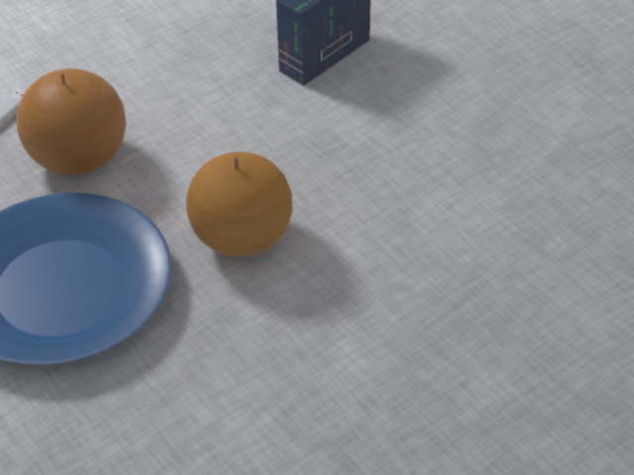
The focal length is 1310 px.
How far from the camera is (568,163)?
1007 mm

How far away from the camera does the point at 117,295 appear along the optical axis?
0.917m

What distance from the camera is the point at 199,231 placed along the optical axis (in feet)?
3.003

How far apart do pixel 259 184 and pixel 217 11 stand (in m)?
0.295

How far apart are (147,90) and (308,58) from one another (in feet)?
0.445

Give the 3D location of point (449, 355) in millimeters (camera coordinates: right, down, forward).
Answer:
(89, 80, 882)

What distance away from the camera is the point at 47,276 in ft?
3.050

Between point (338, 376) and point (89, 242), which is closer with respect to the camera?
point (338, 376)

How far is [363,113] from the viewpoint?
1050 millimetres

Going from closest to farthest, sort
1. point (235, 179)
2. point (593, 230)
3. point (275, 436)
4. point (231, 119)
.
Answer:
1. point (275, 436)
2. point (235, 179)
3. point (593, 230)
4. point (231, 119)

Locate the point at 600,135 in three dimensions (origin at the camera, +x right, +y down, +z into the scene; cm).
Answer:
(22.3, -8.1, 102.9)

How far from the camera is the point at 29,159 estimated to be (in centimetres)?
101.8

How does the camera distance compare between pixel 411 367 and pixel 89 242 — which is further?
pixel 89 242

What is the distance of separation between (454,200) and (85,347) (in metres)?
0.298

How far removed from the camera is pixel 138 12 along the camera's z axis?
114.4 cm

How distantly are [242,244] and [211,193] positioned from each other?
0.042 metres

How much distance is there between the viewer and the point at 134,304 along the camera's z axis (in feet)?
2.957
